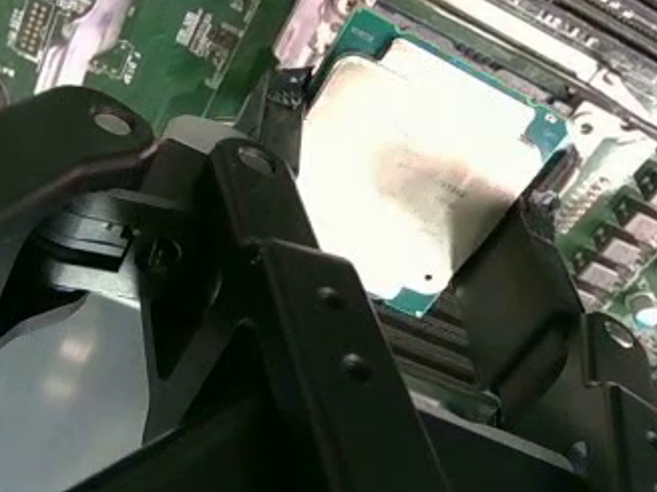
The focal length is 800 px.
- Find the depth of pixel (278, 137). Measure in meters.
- It's about 0.135 meters away.
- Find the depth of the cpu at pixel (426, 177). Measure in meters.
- It's about 0.152 meters away.
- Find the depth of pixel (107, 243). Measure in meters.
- It's about 0.112 meters away.
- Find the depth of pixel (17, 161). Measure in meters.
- It's about 0.094 meters away.
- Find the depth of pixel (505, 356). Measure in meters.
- It's about 0.140 meters away.
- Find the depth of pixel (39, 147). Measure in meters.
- It's about 0.098 meters away.
